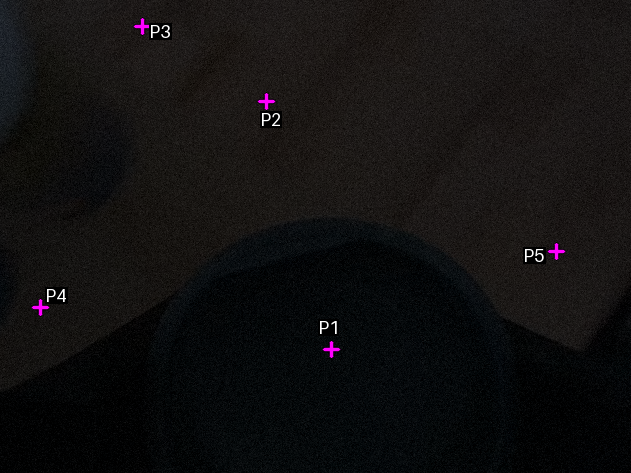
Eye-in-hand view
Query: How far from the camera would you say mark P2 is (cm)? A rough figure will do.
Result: From where the picture was taken, mark P2 is about 37 cm away.
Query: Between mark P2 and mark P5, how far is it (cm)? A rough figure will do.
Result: The direct distance between mark P5 and mark P2 works out to 30 cm.
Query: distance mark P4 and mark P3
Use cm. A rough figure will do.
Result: Measured in 3D, the distance from mark P4 to mark P3 is 27 cm.
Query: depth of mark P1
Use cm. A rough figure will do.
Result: By my estimate, mark P1 is 9 cm from the camera.
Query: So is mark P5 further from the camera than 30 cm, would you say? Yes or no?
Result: yes
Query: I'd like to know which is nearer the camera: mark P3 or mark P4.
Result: Of mark P4 and mark P3, the one nearer the lens is mark P4.
